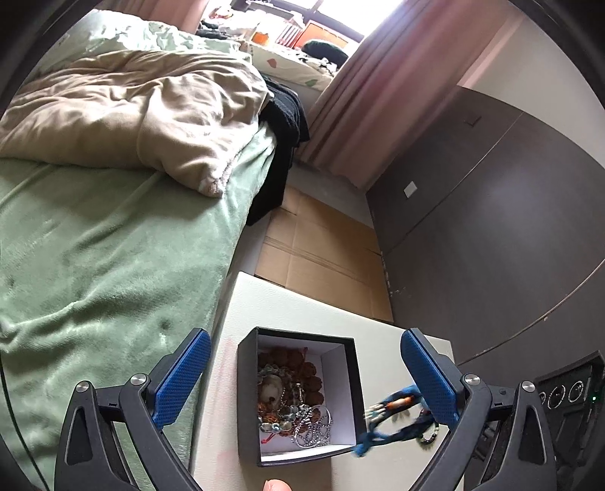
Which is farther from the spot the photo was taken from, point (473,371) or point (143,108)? point (473,371)
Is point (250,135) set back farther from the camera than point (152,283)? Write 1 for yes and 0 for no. 1
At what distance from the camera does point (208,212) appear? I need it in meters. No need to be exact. 0.31m
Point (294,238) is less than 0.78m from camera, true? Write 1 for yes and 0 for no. 0
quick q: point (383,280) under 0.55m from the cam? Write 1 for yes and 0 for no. 0
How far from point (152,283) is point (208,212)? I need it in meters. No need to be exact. 0.14m
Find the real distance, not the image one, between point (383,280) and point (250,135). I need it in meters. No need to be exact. 0.98m
